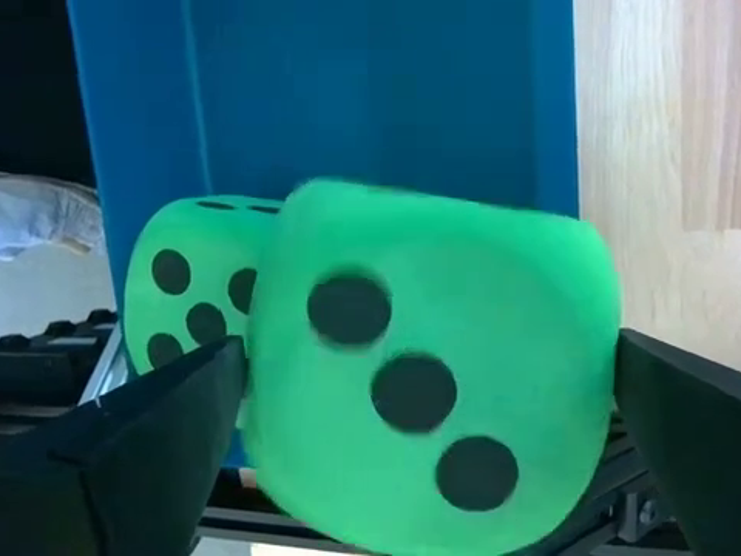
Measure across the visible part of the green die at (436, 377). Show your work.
Real size ≈ 7.2 cm
Endpoints: (251, 350), (611, 404)
Apparent size = sqrt((611 - 251)^2 + (404 - 350)^2) = 364 px
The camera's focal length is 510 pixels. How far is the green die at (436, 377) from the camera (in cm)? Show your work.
Distance from the camera = focal length * real size / apparent size = 510 * 7.2 / 364 = 10.1 cm
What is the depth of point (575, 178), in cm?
22.0
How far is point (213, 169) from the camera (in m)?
0.266
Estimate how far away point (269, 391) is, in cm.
10.3
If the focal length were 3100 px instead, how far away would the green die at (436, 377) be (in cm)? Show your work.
Distance from the camera = focal length * real size / apparent size = 3100 * 7.2 / 364 = 61.3 cm
